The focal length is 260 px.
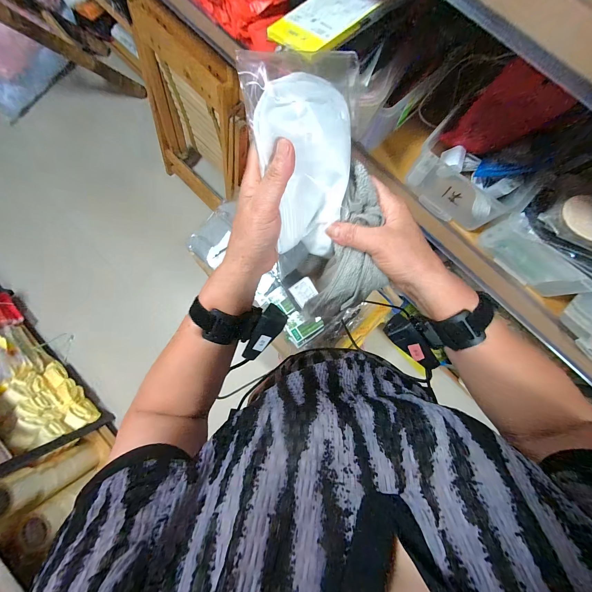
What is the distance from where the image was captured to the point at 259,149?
210 millimetres

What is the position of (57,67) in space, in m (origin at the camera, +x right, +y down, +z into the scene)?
(-1.415, -1.354, 1.516)

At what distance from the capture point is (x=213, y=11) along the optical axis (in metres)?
0.577

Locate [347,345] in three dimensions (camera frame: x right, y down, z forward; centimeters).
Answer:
(18.9, 18.2, 93.4)

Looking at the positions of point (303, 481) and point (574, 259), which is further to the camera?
point (574, 259)

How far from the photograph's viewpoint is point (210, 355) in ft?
0.908

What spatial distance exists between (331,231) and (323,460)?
202 mm

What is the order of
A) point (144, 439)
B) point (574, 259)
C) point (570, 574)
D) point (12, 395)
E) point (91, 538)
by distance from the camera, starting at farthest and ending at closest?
point (12, 395)
point (574, 259)
point (144, 439)
point (91, 538)
point (570, 574)

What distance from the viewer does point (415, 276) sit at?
24.7 centimetres

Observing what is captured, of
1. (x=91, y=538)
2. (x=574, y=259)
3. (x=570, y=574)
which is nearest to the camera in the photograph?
(x=570, y=574)

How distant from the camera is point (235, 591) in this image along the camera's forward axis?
0.125 m

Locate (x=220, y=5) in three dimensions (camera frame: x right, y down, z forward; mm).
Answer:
(-159, -614, 540)

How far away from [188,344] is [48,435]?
1.330 metres

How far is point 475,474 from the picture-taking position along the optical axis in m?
0.163

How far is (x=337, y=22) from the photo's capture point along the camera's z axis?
0.323 metres

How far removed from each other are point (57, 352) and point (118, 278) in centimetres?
72.7

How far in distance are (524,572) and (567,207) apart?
0.449 meters

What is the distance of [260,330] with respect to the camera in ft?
0.942

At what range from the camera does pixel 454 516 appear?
0.499ft

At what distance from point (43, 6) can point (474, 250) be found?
2.279 meters

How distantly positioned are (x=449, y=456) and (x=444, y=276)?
6.06 inches

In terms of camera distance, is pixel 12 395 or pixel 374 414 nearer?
pixel 374 414

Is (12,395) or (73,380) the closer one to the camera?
(12,395)
